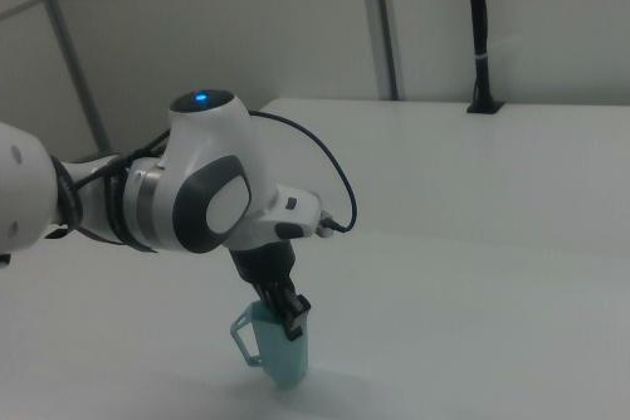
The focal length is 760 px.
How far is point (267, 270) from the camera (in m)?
0.916
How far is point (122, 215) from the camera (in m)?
0.775
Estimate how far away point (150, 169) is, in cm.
77.6
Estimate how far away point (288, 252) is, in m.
0.930
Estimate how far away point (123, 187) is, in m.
0.773
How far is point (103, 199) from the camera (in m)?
0.783
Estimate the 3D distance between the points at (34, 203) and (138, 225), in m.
0.198
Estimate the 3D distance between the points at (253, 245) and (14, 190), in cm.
35.1
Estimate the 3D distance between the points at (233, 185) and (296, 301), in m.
0.205
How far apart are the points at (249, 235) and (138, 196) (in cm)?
14.7
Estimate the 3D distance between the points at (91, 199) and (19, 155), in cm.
22.3
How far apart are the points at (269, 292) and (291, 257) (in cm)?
5.5
